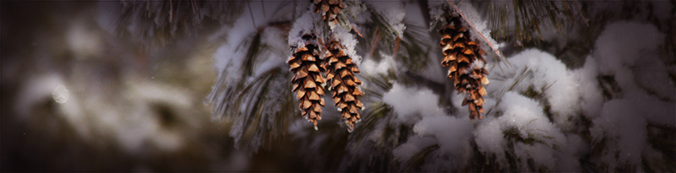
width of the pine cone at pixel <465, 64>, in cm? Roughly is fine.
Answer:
4 centimetres
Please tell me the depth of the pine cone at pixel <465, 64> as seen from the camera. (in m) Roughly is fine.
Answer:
0.38 metres
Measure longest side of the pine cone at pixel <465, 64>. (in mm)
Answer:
125 millimetres
